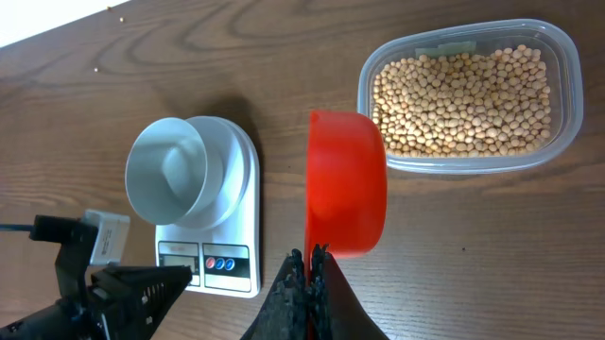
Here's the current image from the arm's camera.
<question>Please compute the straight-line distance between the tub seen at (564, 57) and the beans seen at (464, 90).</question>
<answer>2.6 inches</answer>
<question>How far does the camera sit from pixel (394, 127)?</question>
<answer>11.0 inches</answer>
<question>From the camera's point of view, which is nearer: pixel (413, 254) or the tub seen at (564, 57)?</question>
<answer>the tub seen at (564, 57)</answer>
